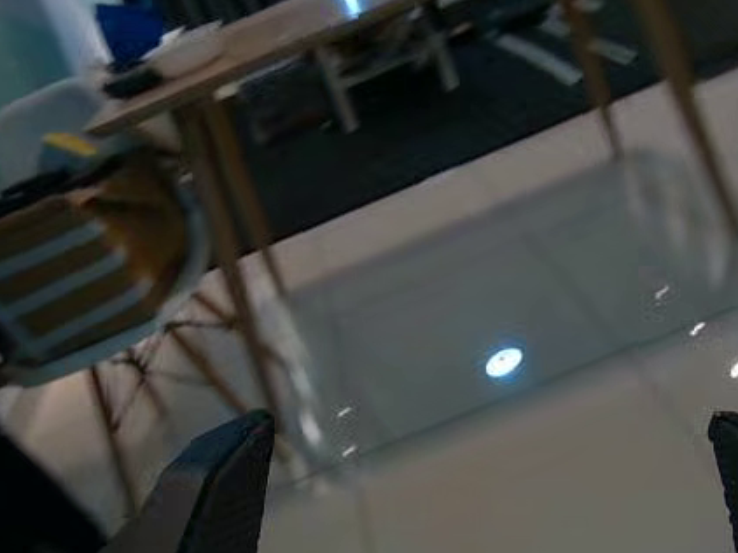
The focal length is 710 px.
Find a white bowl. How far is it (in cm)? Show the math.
Location: (191, 48)
Edge pixels: (155, 67), (219, 35)
Size in the image = √((219 - 155)² + (67 - 35)²) = 72 px
True size ≈ 11.8 cm
Distance from the camera = focal length · true size / size in the image = 710 · 11.8 / 72 = 116.4 cm
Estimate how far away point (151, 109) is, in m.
1.079
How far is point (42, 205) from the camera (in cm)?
101.0
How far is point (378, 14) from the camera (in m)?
1.065
